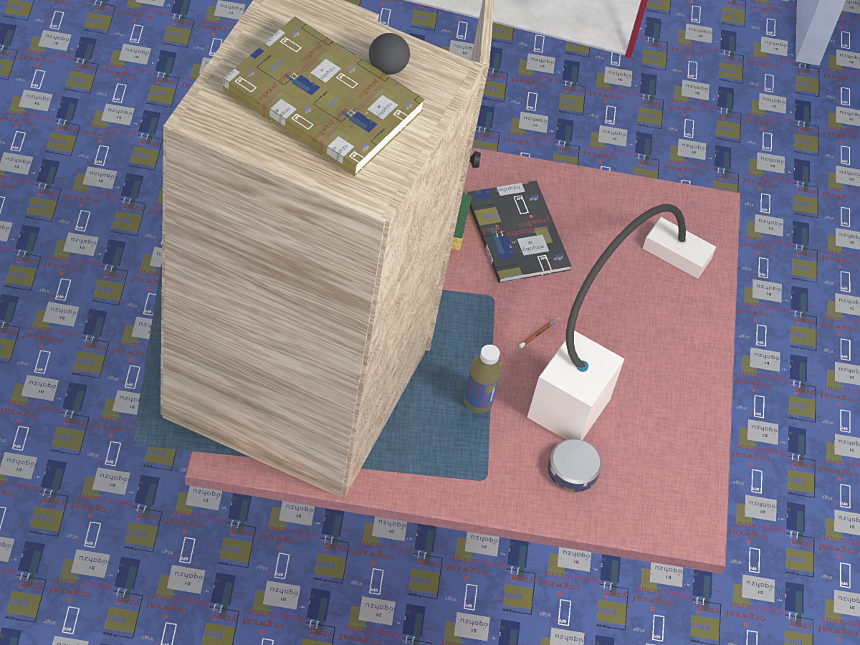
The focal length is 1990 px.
Input: Estimate how far from the lens the ball at column 389, row 53 is. A rough figure will do.
Output: 270 cm
Input: Tell me how far into the scene the bottle at column 483, row 380 sits, measured from the camera. A rough figure will do.
Output: 322 cm
Input: Please tell me the depth of the book at column 324, row 95 as seen from the camera. A rough figure will do.
Output: 268 cm
Input: Checking: how far is the pen at column 538, row 332 from my camera right now? A rough figure will do.
Output: 340 cm
Input: Of the two, the surface at column 720, row 528 and the surface at column 57, row 245, which is closest to the camera?
Output: the surface at column 720, row 528
Input: What's the z-distance of the surface at column 302, row 176 from the camera? A rough figure will do.
Output: 262 cm
Input: what is distance of the surface at column 745, row 252 to the camera
A rough figure will do.
Output: 466 cm
